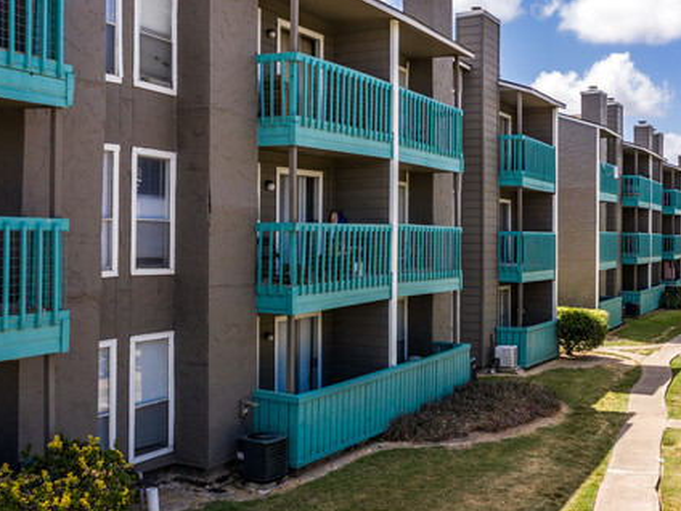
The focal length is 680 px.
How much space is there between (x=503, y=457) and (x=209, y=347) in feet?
19.7

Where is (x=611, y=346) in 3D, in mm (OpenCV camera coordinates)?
(11187, 3763, 27382)

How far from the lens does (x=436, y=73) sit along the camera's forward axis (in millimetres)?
19107

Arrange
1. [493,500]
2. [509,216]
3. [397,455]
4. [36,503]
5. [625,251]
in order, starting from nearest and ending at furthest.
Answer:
[36,503]
[493,500]
[397,455]
[509,216]
[625,251]

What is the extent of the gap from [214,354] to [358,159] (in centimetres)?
628

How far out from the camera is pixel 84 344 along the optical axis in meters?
10.1

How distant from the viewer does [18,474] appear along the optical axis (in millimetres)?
8290

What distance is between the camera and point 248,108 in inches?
501

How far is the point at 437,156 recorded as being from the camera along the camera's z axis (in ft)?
57.2

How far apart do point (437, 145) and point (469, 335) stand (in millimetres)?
6884

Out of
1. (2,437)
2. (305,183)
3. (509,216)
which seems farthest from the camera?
(509,216)

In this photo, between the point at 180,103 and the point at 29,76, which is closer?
the point at 29,76

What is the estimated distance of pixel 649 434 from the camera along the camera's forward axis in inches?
579

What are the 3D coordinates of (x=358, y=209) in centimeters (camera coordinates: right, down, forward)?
(47, -113, 1676)

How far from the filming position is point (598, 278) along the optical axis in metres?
30.0

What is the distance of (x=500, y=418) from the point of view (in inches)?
604

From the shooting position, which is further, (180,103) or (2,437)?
(180,103)

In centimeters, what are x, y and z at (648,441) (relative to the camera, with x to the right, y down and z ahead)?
(660, 399, 1420)

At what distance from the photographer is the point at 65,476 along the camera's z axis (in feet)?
27.6

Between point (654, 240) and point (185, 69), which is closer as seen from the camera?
point (185, 69)

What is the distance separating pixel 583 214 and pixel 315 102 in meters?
20.7

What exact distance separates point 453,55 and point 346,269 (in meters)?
7.90

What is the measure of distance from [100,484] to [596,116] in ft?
106
